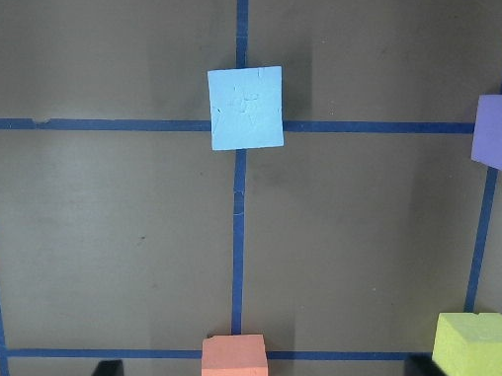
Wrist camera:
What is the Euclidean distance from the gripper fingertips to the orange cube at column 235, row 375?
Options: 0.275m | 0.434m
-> 0.275m
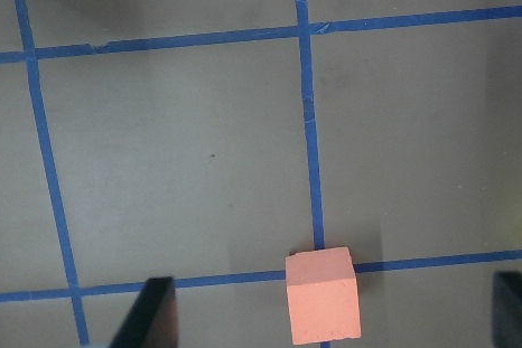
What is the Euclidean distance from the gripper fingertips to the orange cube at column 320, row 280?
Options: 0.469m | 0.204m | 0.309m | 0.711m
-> 0.309m
